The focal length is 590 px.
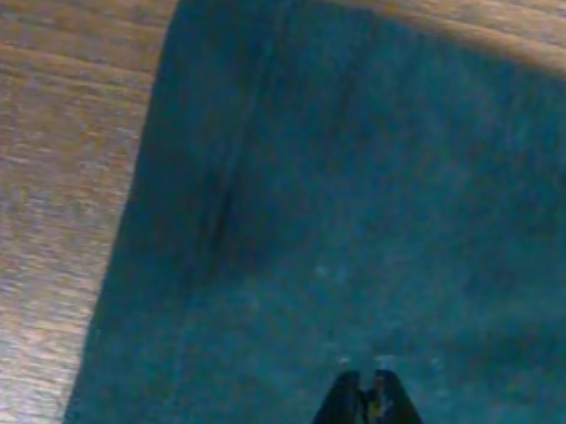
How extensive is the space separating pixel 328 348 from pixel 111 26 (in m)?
0.091

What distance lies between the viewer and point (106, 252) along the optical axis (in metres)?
0.144

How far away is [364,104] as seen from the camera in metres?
0.137

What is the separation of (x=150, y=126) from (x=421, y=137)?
0.207 ft

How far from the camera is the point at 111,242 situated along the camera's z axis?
0.471ft

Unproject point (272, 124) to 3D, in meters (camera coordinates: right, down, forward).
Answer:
(-0.002, -0.020, 0.139)

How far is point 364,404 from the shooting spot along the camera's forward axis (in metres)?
0.080

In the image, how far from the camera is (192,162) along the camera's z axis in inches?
5.57

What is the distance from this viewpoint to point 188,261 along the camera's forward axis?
14.2cm

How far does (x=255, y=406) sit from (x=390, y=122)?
73 mm

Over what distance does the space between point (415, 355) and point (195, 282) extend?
54 millimetres

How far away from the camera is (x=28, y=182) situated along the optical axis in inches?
5.73

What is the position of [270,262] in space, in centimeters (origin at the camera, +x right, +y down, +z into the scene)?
(-0.2, 1.2, 14.0)

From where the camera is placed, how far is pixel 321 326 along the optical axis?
13.9 cm

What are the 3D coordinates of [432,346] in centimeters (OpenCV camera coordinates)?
(3.5, 3.2, 13.6)

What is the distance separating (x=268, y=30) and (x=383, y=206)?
4.9 centimetres

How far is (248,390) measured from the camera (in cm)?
14.1
